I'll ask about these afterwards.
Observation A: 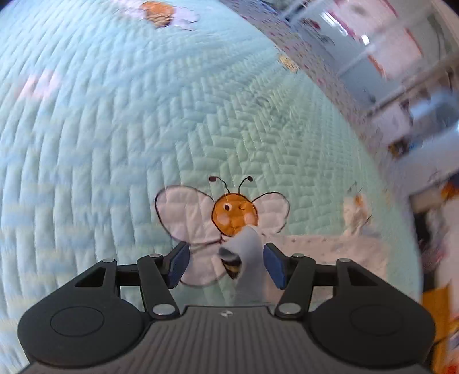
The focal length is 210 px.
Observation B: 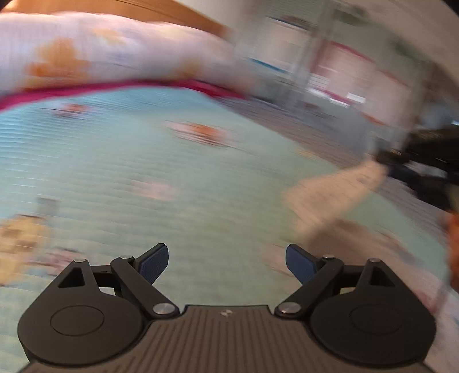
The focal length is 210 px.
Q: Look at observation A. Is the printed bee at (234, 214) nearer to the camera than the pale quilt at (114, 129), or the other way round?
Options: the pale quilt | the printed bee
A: the pale quilt
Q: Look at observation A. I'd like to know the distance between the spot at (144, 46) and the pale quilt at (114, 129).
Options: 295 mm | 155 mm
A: 155 mm
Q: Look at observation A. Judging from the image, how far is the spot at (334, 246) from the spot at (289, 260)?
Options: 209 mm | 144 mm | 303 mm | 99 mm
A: 209 mm
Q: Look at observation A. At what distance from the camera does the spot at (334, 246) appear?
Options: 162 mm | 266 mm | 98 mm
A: 266 mm
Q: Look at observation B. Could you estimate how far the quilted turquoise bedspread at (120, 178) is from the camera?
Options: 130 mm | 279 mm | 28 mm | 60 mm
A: 279 mm
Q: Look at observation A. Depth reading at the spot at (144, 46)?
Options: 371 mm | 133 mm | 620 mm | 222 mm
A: 222 mm
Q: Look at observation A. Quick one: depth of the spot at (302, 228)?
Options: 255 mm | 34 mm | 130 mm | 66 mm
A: 255 mm
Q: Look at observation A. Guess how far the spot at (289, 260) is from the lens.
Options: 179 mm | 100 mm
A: 100 mm
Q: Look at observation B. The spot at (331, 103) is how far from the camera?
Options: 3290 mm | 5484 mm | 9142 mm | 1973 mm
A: 1973 mm
